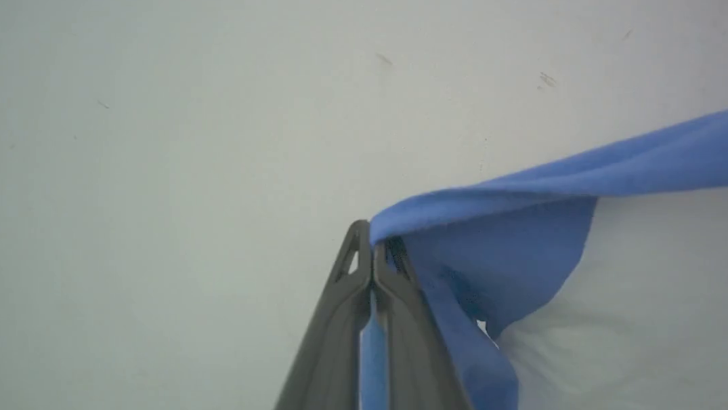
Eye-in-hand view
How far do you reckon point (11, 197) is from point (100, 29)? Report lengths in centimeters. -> The segment joining point (11, 197) and point (100, 29) has a length of 14.5 centimeters.
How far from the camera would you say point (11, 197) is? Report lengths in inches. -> The range from the camera to point (11, 197) is 10.2 inches.
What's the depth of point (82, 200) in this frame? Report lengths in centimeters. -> Relative to the camera, point (82, 200) sits at a depth of 24.5 centimeters.
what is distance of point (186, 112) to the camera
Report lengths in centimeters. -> Point (186, 112) appears at a camera distance of 23.0 centimeters.
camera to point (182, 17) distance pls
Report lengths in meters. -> From the viewpoint of this photo, point (182, 17) is 0.234 meters away.
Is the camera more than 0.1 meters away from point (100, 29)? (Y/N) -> Y
